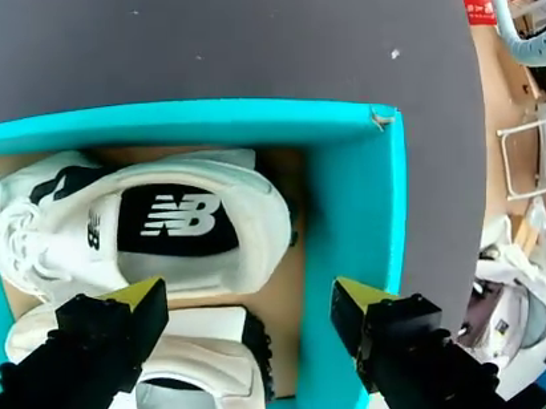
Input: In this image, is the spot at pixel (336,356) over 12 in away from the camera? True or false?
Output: False.
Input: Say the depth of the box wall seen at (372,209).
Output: 11.8 cm.
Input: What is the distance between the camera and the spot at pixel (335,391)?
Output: 16.1 cm.
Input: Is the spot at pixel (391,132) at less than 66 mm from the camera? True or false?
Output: False.
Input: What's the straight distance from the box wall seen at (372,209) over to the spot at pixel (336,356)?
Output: 10.9 cm.
